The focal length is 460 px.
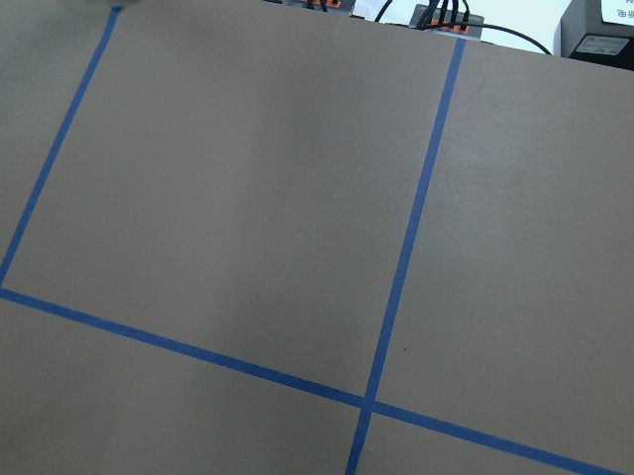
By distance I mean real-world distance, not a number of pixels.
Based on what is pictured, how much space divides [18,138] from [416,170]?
443 millimetres

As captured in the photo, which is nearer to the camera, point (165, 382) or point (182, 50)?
point (165, 382)

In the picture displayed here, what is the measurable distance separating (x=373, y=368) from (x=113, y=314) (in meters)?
0.261

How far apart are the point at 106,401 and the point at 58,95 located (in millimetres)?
346

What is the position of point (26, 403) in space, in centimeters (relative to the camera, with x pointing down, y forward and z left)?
(16.1, 43.7, 27.9)

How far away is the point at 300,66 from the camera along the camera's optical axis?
0.513m

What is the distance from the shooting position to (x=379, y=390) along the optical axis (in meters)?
0.421

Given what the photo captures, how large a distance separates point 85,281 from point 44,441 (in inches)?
6.05

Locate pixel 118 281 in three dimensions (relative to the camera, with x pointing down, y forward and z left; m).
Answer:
(0.046, 0.463, 0.201)

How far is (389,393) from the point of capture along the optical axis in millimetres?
419

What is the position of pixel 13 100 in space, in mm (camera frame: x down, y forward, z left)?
(-157, 526, 351)

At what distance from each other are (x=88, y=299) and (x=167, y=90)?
0.243 meters

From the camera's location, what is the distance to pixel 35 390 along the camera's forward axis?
44.0 cm

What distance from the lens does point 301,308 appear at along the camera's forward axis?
445mm

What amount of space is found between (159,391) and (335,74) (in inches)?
14.78

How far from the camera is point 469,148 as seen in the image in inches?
18.71

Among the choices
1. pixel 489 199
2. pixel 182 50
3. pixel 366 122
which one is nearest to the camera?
pixel 489 199

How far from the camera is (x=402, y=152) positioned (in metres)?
0.479

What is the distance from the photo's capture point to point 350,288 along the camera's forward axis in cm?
44.7

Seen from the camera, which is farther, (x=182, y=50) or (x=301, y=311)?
(x=182, y=50)

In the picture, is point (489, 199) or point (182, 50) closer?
point (489, 199)

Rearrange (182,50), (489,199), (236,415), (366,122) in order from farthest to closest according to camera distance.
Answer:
(182,50) → (366,122) → (489,199) → (236,415)

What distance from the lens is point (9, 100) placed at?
527 mm
